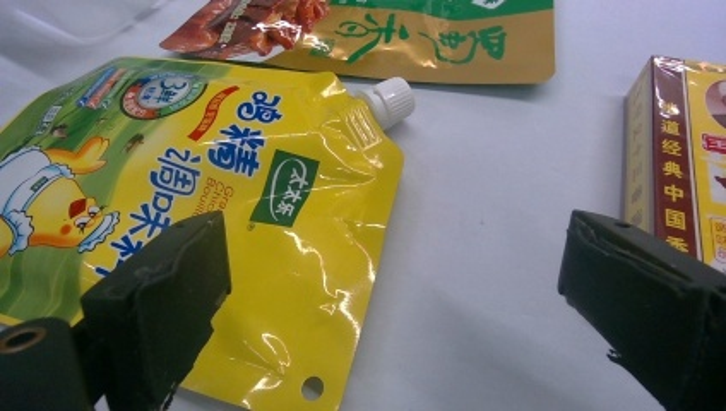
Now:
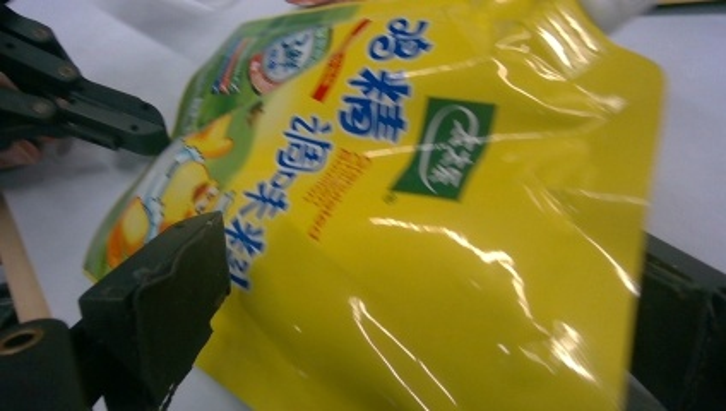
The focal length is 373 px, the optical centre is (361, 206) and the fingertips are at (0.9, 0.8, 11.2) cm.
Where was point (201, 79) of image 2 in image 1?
[63, 91]
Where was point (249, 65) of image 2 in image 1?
[124, 93]
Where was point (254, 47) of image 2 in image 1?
[130, 77]
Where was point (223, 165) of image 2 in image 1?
[94, 179]
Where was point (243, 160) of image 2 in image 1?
[116, 174]
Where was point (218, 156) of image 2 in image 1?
[89, 172]
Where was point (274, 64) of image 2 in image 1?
[149, 96]
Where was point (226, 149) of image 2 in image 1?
[99, 166]
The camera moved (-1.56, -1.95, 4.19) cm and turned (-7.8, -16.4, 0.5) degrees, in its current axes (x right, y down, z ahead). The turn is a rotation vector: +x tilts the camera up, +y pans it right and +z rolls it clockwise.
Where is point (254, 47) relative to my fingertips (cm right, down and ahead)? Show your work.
Same point in image 1: (130, 77)
Lens distortion: small
Corrected for the turn = (130, 77) rotated by (7.8, 16.4, -0.5) degrees = (249, 39)
Disparity in y = 39 − 47 = -8 px, too small to triangulate
Depth ≈ 15.8 cm
Right of the camera = (x − centre x) × depth / focal length = (254 − 361) × 15.8 / 373 = -4.5 cm
Down from the camera = (y − centre y) × depth / focal length = (47 − 206) × 15.8 / 373 = -6.7 cm
From the fingertips = (right, down, depth) − fingertips = (-4.5, -6.7, 15.8) − (0.9, 0.8, 11.2) = (-5.4, -7.5, 4.6) cm
Between the fingers? no
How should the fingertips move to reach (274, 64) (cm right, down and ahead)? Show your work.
Same point in image 1: (149, 96)
Lens distortion: small
Corrected for the turn = (149, 96) rotated by (7.8, 16.4, -0.5) degrees = (266, 55)
Disparity in y = 55 − 64 = -9 px, too small to triangulate
Depth ≈ 14.5 cm
Right of the camera = (x − centre x) × depth / focal length = (274 − 361) × 14.5 / 373 = -3.4 cm
Down from the camera = (y − centre y) × depth / focal length = (64 − 206) × 14.5 / 373 = -5.5 cm
From the fingertips = (right, down, depth) − fingertips = (-3.4, -5.5, 14.5) − (0.9, 0.8, 11.2) = (-4.3, -6.3, 3.3) cm
Between the fingers? no
